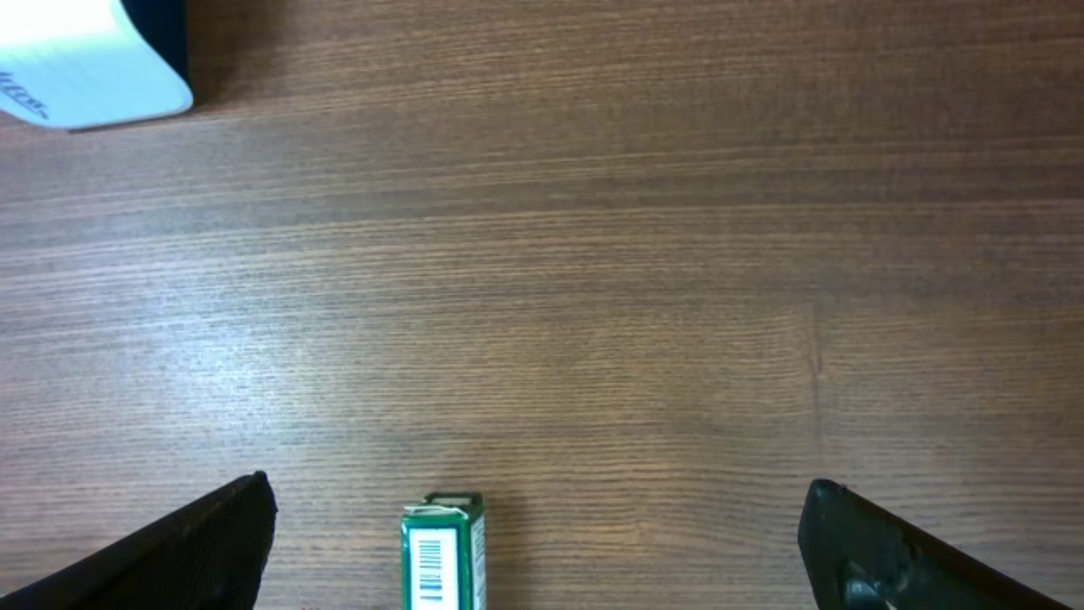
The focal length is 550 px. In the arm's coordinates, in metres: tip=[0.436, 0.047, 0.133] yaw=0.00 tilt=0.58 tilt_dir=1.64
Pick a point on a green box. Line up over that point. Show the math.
Green box: pixel (446, 519)
Where the gripper would land: (552, 434)
Gap right in the image ≈ -0.039 m
Gap up in the image ≈ -0.028 m
Image right, in the arm's axes = (cos(yaw), sin(yaw)) = (cos(0.00), sin(0.00)) = (1.000, 0.000)
Image up, in the arm's axes = (-sin(yaw), cos(yaw)) = (0.000, 1.000)
Move = gap right × image right + gap up × image up = -0.039 × (1.000, 0.000) + (-0.028) × (0.000, 1.000) = (-0.039, -0.028) m
Target = tip + move = (0.436, 0.047) + (-0.039, -0.028) = (0.397, 0.019) m
Distance to move = √((-0.039)² + (-0.028)²) = 0.048 m
Lined up to begin with (within 0.02 m)? 0.048 ≥ 0.02, so no
